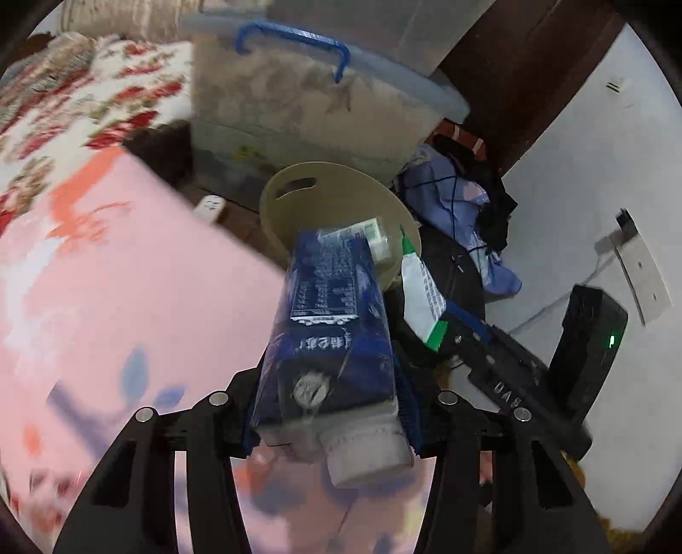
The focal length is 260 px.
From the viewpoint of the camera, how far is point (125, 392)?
0.14 metres

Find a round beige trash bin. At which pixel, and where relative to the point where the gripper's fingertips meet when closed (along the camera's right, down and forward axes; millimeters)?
(299, 200), offset (-53, -166, 252)

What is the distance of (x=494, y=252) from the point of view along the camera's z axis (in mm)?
733

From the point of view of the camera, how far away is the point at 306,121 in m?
0.32

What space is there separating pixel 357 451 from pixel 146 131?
546 millimetres

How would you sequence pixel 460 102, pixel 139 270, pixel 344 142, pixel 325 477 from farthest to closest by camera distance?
pixel 344 142
pixel 460 102
pixel 139 270
pixel 325 477

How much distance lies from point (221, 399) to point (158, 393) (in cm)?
12.2

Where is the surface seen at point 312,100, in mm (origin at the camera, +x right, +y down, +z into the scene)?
(-30, -256, 292)

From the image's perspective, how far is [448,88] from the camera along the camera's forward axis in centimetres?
27.0

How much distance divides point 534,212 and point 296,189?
819 millimetres

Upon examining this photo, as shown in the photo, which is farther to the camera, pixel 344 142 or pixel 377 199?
pixel 377 199

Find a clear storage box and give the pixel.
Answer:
(307, 98)

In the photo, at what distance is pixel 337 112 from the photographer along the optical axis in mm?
302

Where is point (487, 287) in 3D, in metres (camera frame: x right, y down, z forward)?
(0.486, 0.001, 0.730)

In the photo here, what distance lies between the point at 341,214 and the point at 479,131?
2.988ft

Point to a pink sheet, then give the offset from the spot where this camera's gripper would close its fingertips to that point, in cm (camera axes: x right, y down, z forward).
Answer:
[128,298], offset (-17.2, -2.5, 3.9)

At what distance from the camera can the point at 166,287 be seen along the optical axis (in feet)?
0.61

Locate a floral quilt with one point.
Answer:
(107,94)

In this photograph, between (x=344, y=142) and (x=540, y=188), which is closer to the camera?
(x=344, y=142)

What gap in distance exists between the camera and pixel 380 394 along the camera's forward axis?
0.234 feet

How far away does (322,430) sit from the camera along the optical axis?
0.07m

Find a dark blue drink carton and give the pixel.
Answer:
(328,307)
